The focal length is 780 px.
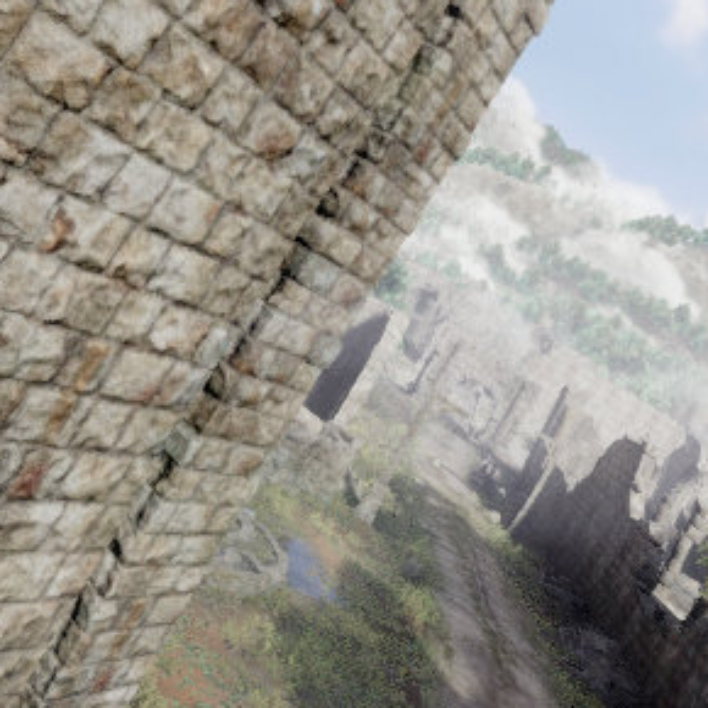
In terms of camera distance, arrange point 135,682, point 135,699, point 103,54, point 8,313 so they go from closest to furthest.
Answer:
point 103,54
point 8,313
point 135,682
point 135,699

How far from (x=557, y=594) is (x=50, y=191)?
30651 millimetres

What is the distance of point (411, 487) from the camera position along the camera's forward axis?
34.4 meters

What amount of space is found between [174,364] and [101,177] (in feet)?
7.11

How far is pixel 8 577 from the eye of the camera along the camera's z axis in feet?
23.3

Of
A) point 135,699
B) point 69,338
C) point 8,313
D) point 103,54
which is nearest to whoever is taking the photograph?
point 103,54

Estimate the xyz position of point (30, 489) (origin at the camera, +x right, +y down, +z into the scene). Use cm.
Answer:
(-259, 100, 674)

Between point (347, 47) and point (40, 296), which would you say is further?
point (347, 47)

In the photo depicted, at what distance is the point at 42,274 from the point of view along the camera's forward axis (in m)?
5.66

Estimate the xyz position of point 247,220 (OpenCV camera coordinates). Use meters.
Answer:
(-0.95, -1.22, 6.88)

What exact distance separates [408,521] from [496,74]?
24.0 meters

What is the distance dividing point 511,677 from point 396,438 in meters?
21.9

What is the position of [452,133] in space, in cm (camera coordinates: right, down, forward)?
(103, -234, 789)

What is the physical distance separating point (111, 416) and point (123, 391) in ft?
0.77

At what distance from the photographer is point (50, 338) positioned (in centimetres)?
603

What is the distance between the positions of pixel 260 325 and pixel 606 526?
30077 millimetres

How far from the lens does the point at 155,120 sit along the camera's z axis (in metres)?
5.56

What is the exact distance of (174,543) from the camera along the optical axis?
26.7ft

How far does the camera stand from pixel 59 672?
25.8ft

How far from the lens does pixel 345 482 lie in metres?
29.3

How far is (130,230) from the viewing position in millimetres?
6001

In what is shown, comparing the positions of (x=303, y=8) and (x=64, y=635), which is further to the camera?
(x=64, y=635)

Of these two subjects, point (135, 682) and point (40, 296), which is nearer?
point (40, 296)
